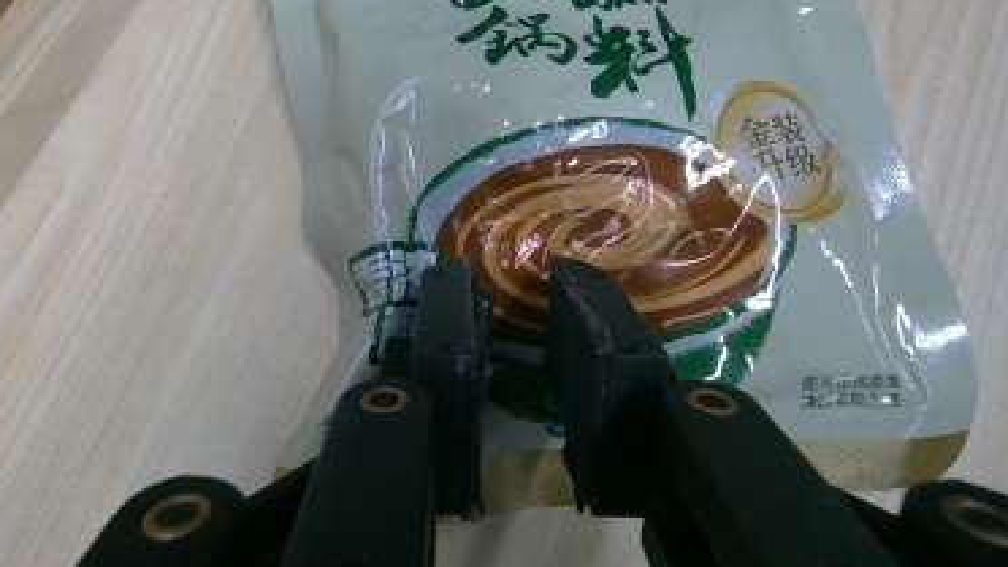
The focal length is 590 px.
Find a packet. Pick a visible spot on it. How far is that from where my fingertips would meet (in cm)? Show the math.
Where the fingertips would meet: at (514, 305), depth ≈ 11.2 cm
Packet: at (602, 104), depth ≈ 9.3 cm
Forward = object depth - fingertip depth = 9.3 - 11.2 = -1.9 cm
Right of the fingertips ≈ 1.2 cm
Down from the fingertips ≈ -3.3 cm
Total distance = √(forward² + right² + down²) = √((-1.9)² + 1.2² + (-3.3)²) = 4.0 cm
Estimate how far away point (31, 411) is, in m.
0.115
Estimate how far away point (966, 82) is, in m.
0.126
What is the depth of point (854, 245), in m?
0.102
